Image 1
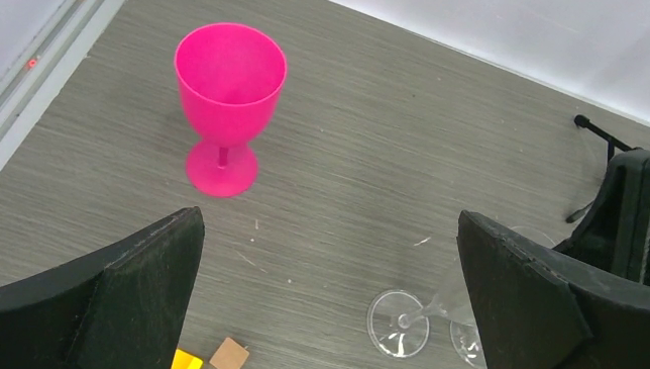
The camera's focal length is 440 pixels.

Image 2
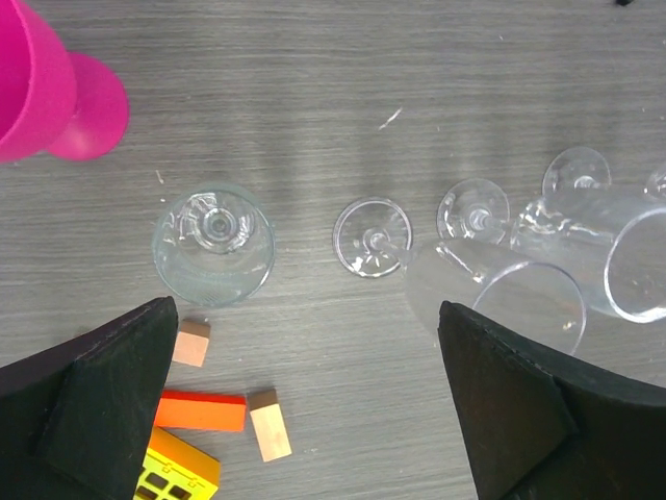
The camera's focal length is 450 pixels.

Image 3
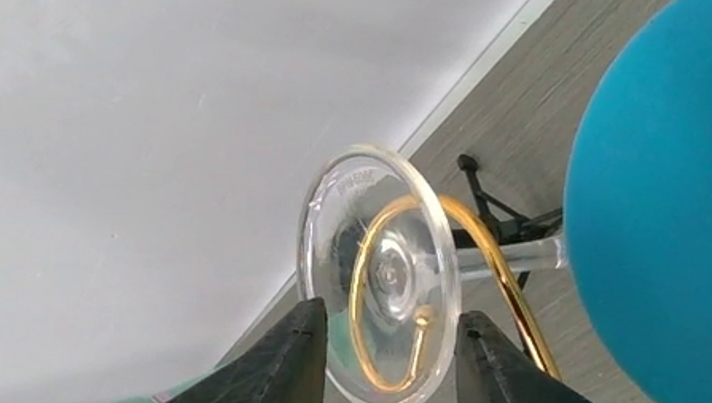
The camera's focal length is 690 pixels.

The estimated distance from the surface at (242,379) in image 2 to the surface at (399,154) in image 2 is 23 centimeters.
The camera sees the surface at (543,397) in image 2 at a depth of 8 centimeters.
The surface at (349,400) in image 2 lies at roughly 41 centimeters from the camera.
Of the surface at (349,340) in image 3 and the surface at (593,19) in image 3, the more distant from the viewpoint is the surface at (593,19) in image 3.
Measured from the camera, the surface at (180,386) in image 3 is 108 centimeters away.
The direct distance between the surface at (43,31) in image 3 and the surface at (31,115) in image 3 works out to 8 centimeters.
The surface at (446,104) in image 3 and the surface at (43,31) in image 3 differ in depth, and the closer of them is the surface at (43,31) in image 3.
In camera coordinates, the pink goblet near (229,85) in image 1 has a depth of 40 centimeters.
